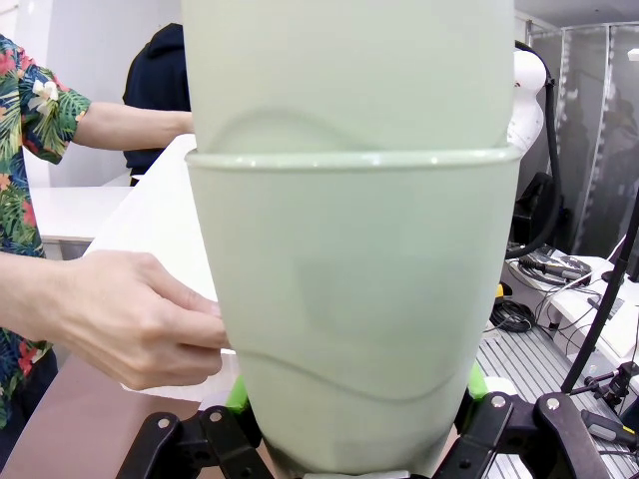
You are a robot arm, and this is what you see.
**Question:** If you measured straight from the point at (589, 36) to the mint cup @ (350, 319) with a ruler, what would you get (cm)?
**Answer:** It's about 376.3 centimeters.

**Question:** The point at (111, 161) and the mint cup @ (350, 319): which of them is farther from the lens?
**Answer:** The point at (111, 161) sits farther back.

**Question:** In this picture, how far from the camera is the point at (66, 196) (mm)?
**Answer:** It's 1303 millimeters away.

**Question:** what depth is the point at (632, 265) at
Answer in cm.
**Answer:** I'd estimate 130.9 centimeters.

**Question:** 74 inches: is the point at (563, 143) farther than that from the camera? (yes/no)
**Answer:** Yes

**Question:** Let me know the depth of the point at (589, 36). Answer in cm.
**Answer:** Maybe 220.6 centimeters.

